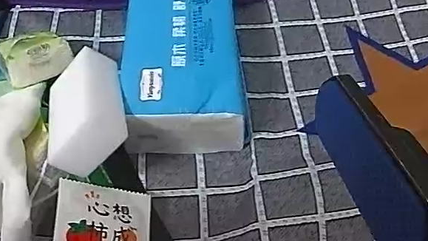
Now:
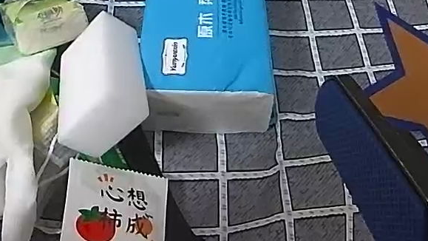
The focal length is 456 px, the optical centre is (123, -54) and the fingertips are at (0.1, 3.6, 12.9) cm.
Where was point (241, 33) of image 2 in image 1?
[212, 61]
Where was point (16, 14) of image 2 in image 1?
[8, 51]
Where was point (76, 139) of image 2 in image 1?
[64, 160]
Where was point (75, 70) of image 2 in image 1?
[61, 100]
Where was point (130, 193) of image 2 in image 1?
[115, 208]
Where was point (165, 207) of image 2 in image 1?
[148, 220]
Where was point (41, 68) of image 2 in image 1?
[31, 99]
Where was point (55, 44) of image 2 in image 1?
[43, 78]
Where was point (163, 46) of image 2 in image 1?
[141, 76]
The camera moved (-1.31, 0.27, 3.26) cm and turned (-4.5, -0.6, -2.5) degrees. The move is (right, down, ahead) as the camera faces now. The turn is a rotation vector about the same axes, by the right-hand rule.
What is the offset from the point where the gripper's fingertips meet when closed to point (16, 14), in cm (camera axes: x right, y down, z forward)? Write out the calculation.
In image 1: (8, 51)
Lens distortion: small
Corrected for the turn = (8, 51) rotated by (4.5, 0.6, 2.5) degrees = (11, 9)
Disparity in x = 11 − 16 = -5 px, too small to triangulate
Depth ≈ 32.8 cm
Right of the camera ≈ -7.9 cm
Down from the camera ≈ 5.0 cm
From the fingertips = (right, down, depth) − fingertips = (-7.9, 5.0, 32.8) − (0.1, 3.6, 12.9) = (-8.0, 1.4, 19.9) cm
Between the fingers? no
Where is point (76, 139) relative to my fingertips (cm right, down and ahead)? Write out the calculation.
In image 1: (64, 160)
Lens distortion: too large to triangulate
Depth ≈ 24.4 cm
Right of the camera ≈ -2.7 cm
Down from the camera ≈ 11.1 cm
From the fingertips = (right, down, depth) − fingertips = (-2.7, 11.1, 24.4) − (0.1, 3.6, 12.9) = (-2.8, 7.5, 11.5) cm
Between the fingers? no
